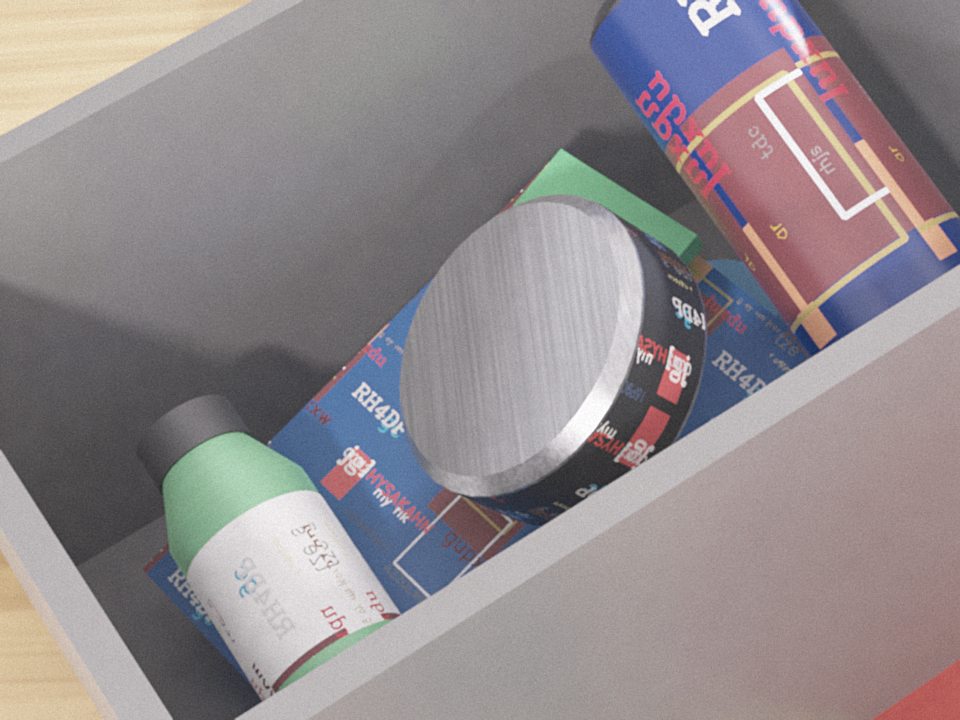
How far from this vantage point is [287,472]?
58.4cm

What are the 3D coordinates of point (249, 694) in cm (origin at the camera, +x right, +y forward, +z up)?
(-6.9, 64.8, -10.0)

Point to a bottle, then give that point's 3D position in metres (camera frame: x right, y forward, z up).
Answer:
(259, 546), at (-0.058, 0.568, -0.049)

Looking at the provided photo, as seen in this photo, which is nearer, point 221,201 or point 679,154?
point 679,154

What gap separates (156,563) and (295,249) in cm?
10.2

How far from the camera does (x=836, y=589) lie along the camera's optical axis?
550 millimetres

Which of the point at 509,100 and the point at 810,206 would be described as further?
the point at 509,100

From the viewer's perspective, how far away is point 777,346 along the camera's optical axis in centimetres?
60.5

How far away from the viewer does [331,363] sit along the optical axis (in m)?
0.691

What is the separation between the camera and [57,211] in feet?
1.916

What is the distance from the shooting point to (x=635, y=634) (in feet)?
1.658

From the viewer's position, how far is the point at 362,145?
0.634 meters

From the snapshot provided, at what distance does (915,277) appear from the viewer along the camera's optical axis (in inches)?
21.64

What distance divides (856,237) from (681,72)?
6.4 centimetres

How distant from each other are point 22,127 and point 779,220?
0.657 ft

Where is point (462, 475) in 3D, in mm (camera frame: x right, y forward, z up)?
(-5, 558, -30)

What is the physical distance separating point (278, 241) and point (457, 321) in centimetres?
8.4

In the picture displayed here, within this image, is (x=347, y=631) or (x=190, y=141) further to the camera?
(x=190, y=141)
